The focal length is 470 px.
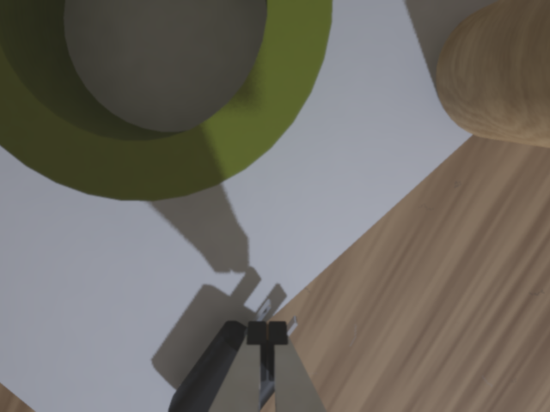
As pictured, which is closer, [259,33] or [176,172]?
[176,172]

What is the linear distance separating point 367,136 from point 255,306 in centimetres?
8.3

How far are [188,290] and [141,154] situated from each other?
7.8 centimetres

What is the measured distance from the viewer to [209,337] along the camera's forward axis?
201 mm

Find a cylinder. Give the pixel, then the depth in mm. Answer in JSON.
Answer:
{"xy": [544, 75], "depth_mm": 109}

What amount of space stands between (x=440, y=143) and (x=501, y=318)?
3.16 inches

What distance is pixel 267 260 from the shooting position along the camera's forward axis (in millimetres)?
194

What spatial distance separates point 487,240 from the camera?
19.4 centimetres

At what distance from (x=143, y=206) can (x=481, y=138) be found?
136 mm

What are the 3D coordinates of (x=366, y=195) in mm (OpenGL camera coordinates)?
(36, 4, -189)

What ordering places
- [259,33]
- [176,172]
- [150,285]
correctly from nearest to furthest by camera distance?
1. [176,172]
2. [259,33]
3. [150,285]

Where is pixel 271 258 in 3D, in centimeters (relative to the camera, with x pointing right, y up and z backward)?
(-0.1, -2.2, -19.4)

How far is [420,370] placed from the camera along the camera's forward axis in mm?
206

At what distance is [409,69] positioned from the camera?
0.179m

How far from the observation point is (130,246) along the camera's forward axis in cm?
19.3

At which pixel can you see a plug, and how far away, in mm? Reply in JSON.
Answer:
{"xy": [217, 366], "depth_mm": 181}

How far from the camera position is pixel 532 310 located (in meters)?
0.201

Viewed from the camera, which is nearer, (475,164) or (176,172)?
(176,172)

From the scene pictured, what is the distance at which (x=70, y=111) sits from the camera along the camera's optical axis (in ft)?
0.483
